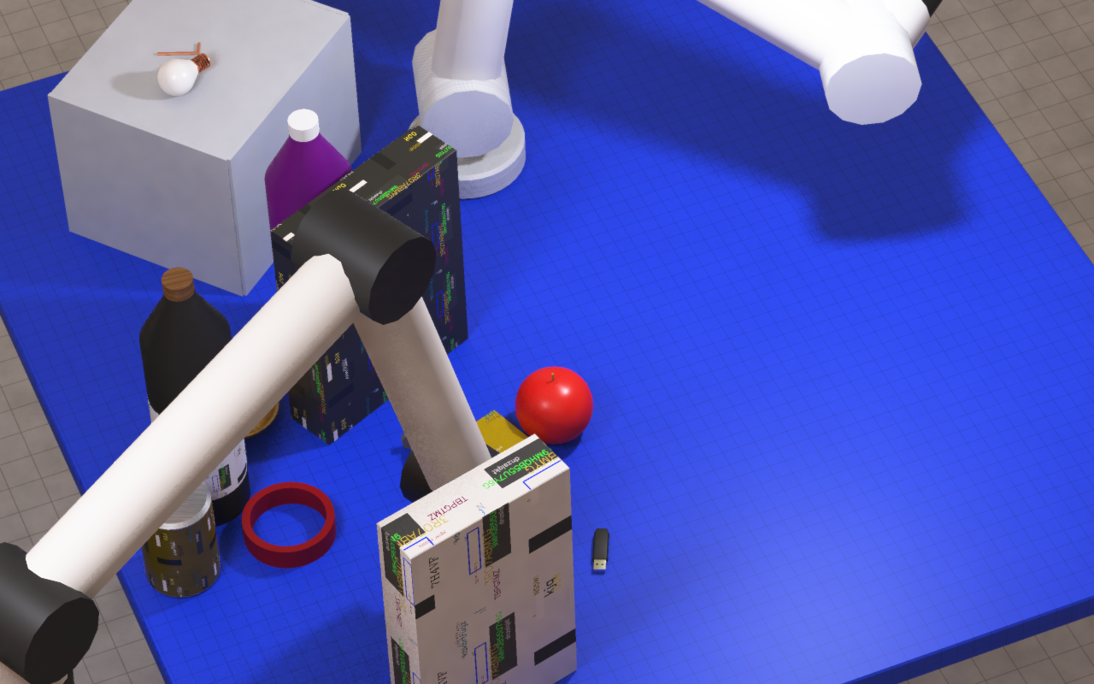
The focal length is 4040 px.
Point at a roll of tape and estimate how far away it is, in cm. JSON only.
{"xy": [291, 552], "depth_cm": 396.5}
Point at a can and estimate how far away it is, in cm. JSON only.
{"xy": [185, 549], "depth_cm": 390.4}
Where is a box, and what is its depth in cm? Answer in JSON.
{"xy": [484, 575], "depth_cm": 369.0}
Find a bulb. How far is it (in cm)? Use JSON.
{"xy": [181, 73], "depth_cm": 413.6}
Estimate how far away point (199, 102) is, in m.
4.16
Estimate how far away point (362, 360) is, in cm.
405.7
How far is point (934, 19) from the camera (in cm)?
575.0
